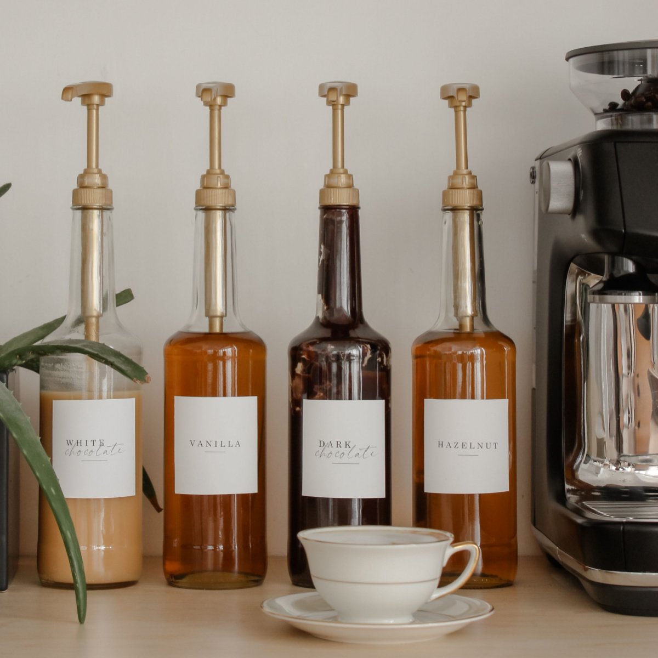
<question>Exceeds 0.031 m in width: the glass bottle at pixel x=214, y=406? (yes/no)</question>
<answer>yes</answer>
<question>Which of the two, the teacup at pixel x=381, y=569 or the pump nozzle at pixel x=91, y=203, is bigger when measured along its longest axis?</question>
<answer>the pump nozzle</answer>
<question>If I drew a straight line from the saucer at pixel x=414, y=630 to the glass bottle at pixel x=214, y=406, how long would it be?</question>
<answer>approximately 0.255 m</answer>
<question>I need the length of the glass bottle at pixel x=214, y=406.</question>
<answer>approximately 0.390 m</answer>
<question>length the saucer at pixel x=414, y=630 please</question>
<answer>approximately 0.150 m</answer>
